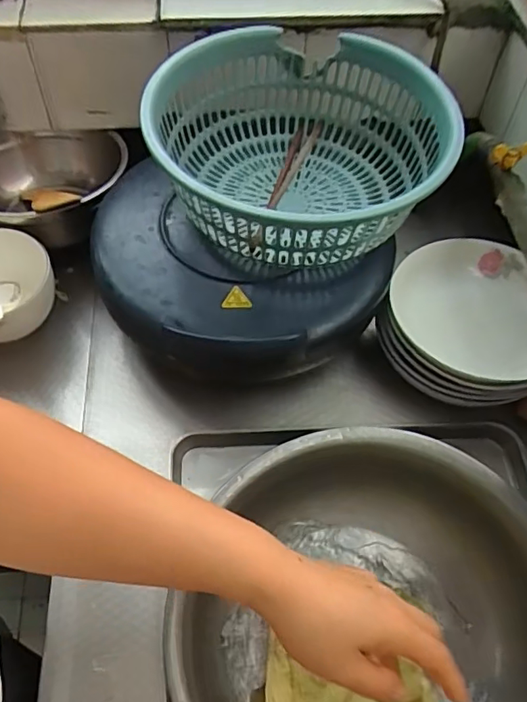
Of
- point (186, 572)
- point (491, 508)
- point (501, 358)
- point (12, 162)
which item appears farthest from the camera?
point (12, 162)

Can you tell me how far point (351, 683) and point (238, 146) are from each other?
547mm

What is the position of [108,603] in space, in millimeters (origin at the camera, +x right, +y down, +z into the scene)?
(-141, 232, 436)

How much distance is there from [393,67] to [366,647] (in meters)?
0.539

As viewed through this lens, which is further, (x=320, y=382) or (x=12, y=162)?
(x=12, y=162)

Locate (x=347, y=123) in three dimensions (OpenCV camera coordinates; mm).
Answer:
(88, -235, 624)

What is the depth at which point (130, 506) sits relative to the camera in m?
0.266

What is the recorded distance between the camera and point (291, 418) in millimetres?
559

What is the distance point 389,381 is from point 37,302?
1.290 ft

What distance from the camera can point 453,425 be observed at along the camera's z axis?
577 mm

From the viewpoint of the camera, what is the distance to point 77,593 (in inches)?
17.38

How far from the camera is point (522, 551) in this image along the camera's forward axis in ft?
1.551

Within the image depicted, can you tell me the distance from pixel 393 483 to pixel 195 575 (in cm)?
29.0

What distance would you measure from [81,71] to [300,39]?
0.250 meters

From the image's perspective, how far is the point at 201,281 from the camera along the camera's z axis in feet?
1.718

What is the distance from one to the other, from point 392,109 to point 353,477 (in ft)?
1.225

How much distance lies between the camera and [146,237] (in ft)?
1.833

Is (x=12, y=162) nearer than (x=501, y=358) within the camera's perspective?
No

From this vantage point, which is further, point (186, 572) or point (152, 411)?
point (152, 411)

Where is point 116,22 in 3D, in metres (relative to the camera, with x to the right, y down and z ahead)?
(-0.160, -0.339, 0.626)

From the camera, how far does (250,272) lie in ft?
1.784

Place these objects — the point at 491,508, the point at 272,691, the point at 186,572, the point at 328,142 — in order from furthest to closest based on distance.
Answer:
the point at 328,142, the point at 491,508, the point at 272,691, the point at 186,572

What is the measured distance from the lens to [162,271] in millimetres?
531
